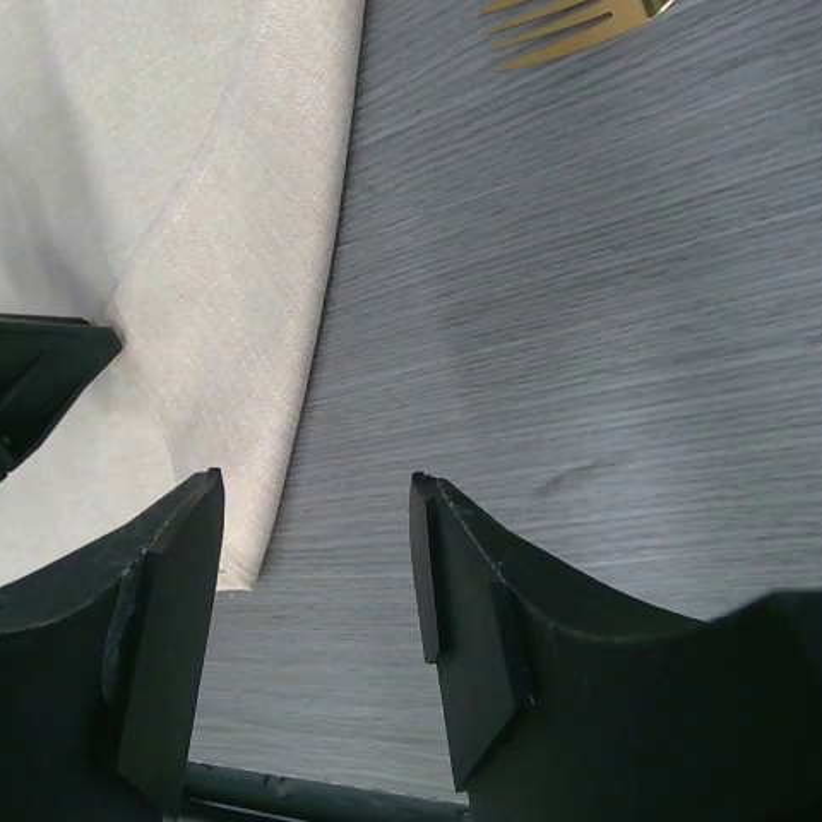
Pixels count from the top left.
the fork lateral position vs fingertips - right: 0.081 meters
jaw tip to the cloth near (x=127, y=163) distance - 0.215 meters
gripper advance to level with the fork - 0.131 meters
